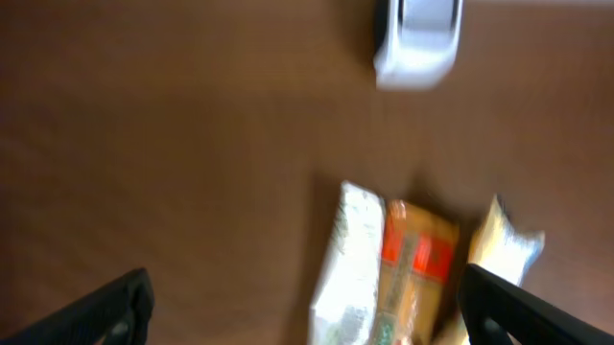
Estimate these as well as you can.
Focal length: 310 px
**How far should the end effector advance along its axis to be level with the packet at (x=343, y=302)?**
0.151 m.

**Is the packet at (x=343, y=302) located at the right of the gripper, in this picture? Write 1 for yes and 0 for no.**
1

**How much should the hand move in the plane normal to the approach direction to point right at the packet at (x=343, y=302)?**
Right 0.036 m / down 0.179 m.

